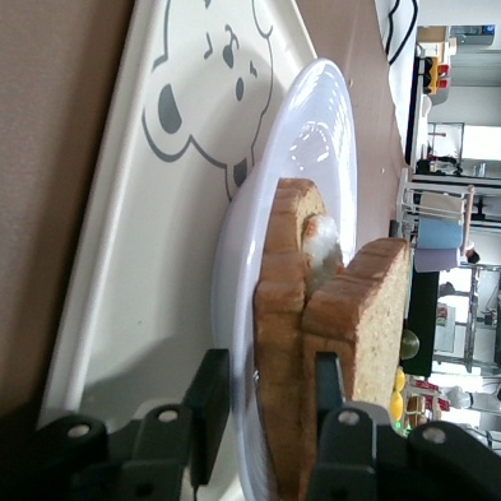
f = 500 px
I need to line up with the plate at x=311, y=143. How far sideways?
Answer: Right: 1.5 centimeters.
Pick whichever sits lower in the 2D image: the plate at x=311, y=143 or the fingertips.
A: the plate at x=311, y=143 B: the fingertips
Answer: B
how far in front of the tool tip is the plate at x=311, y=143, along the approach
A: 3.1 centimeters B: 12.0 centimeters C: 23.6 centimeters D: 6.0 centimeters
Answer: B
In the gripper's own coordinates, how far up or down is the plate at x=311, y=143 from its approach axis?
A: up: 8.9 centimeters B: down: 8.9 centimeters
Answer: A
